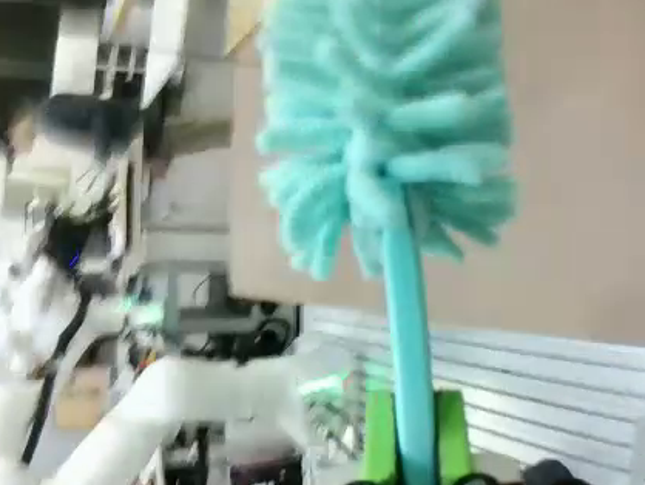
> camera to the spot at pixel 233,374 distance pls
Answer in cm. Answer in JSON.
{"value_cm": 96.5}
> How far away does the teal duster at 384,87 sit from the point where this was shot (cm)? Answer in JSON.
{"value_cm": 14.4}
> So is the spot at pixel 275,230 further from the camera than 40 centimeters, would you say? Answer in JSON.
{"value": true}
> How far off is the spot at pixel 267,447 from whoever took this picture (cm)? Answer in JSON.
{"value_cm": 247.2}
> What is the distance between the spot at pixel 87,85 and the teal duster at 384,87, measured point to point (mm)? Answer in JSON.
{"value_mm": 5623}
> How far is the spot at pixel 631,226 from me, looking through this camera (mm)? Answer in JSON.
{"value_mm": 405}
